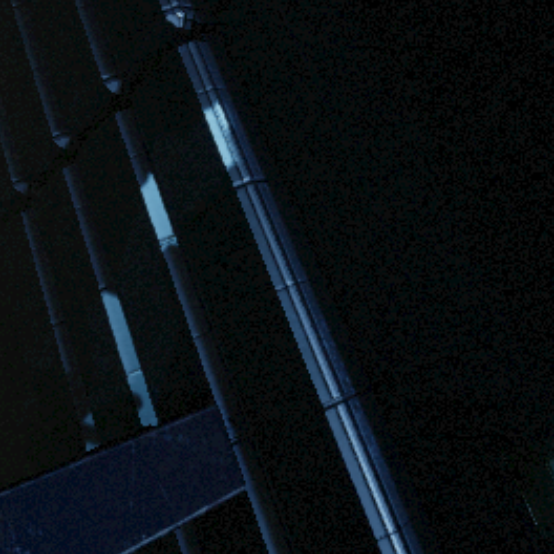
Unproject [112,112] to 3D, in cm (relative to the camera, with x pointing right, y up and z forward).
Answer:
(-147, 146, 570)

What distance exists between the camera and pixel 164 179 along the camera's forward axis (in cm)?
503

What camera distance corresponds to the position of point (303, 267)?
15.0 feet

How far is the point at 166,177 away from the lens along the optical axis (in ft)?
16.4

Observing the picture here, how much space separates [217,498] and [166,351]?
1.13 meters

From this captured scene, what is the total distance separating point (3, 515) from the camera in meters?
3.79

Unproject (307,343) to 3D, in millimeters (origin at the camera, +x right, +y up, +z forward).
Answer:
(173, -370, 4395)

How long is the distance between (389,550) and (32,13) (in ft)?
17.3

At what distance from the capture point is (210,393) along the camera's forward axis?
503 centimetres

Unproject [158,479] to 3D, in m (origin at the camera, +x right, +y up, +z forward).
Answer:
(-0.75, -1.19, 4.46)

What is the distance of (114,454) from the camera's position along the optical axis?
432 cm

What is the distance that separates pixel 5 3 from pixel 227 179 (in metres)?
3.64

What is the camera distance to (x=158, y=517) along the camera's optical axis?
4.38 m

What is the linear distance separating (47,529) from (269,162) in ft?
8.47

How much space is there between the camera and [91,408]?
20.2 ft

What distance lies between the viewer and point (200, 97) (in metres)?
4.64
